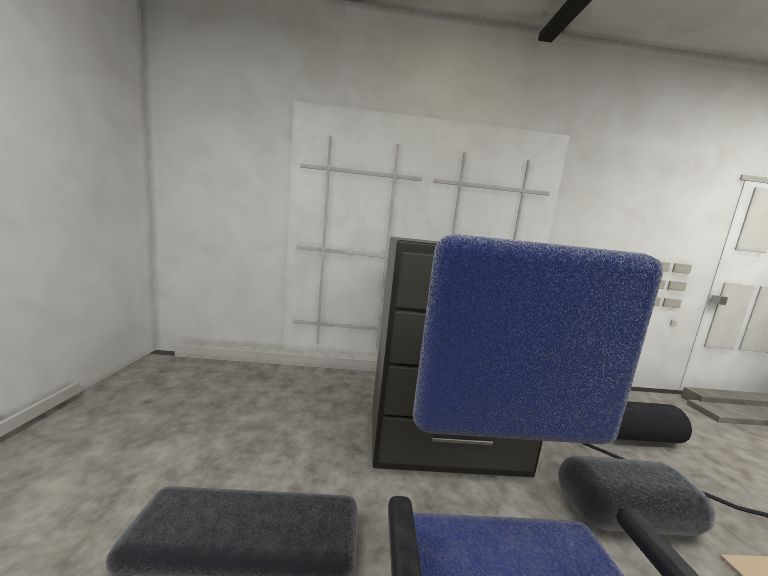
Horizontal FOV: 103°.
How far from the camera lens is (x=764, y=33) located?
7.795 ft

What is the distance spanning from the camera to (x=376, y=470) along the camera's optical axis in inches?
70.23

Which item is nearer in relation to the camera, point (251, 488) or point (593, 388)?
point (593, 388)

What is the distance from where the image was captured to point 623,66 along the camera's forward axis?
2.665 metres

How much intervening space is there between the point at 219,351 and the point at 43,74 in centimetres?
222.1

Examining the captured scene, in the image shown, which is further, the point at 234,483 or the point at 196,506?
the point at 234,483

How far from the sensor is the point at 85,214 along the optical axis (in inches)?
84.01

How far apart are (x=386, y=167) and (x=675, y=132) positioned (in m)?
2.689

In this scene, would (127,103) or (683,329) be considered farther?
(683,329)

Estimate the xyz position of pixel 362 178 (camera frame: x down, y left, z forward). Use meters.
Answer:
(-0.996, 0.196, 2.751)

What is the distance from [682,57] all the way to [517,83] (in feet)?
4.858

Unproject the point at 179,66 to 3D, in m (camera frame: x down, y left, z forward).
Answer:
(-1.854, 1.712, 2.532)

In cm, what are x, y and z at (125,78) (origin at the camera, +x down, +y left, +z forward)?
(-163.4, 201.6, 235.9)

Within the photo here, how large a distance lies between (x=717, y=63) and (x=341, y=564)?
4641 mm

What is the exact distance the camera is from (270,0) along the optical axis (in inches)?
97.09

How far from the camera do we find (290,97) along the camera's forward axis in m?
2.609

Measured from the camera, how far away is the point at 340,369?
298.5 cm

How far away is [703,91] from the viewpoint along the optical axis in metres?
2.731

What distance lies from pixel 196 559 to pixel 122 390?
68.18 inches

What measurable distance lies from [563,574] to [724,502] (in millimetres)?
1986

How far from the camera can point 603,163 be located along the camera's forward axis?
110.97 inches

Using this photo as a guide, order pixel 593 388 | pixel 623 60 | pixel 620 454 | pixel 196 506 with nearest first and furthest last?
pixel 593 388 → pixel 196 506 → pixel 620 454 → pixel 623 60

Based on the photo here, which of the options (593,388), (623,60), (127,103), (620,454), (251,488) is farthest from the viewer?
(623,60)
